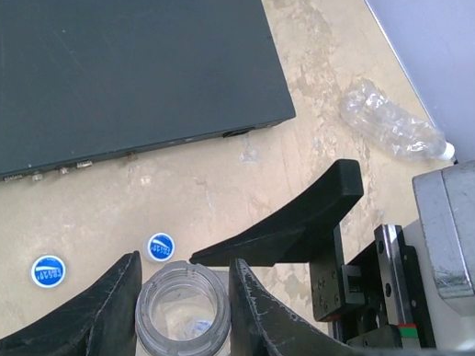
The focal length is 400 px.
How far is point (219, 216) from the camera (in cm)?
45.8
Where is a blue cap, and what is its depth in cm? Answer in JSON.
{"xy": [48, 270], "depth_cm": 35.3}
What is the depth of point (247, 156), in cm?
48.8
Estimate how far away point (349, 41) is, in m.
0.603
